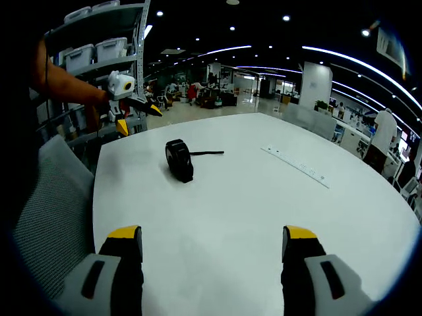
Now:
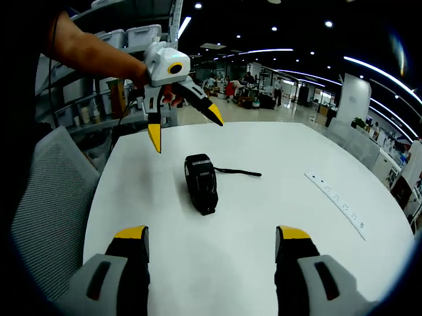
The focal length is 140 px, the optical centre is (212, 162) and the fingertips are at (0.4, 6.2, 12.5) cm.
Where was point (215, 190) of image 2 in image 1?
[190, 163]
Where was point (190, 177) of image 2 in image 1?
[171, 156]
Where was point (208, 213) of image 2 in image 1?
[188, 180]
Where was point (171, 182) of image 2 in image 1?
[156, 167]
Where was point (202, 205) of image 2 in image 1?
[182, 175]
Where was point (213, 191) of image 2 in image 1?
[188, 163]
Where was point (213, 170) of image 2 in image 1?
[187, 148]
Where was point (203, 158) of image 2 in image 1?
[179, 141]
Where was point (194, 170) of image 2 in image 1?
[174, 148]
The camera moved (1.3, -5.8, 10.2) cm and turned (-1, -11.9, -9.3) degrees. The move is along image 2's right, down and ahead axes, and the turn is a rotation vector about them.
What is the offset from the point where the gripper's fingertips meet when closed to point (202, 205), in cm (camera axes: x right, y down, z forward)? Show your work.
Match in image 1: (182, 175)
Lens distortion: too large to triangulate
Depth ≈ 23.5 cm
Right of the camera ≈ -1.8 cm
Down from the camera ≈ 7.5 cm
From the fingertips = (right, down, depth) - fingertips = (-1.8, 7.5, 23.5) - (0.4, 6.2, 12.5) = (-2.2, 1.3, 11.0) cm
Would closing now pinch that exact spot? no
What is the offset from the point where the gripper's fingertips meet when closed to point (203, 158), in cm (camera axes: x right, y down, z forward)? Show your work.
Match in image 1: (179, 141)
Lens distortion: too large to triangulate
Depth ≈ 24.2 cm
Right of the camera = (x - centre x) × depth / focal length = (203 - 212) × 24.2 / 140 = -1.6 cm
Down from the camera = (y - centre y) × depth / focal length = (158 - 162) × 24.2 / 140 = -0.7 cm
From the fingertips = (right, down, depth) - fingertips = (-1.6, -0.7, 24.2) - (0.4, 6.2, 12.5) = (-2.0, -6.9, 11.7) cm
Would closing now pinch that exact spot? no
